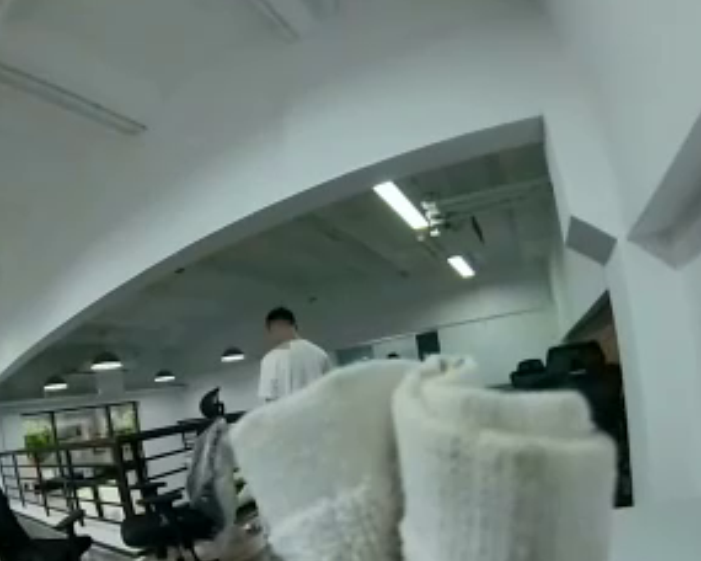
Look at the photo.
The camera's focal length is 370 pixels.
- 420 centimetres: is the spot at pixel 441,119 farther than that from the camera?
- No.
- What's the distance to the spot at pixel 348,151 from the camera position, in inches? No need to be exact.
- 78 inches.
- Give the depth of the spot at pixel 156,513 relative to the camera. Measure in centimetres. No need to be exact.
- 184 centimetres.
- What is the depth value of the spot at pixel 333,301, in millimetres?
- 6194 millimetres.
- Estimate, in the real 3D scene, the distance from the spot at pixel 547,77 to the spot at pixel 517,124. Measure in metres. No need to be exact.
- 0.28 metres.
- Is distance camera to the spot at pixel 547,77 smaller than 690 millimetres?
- No.
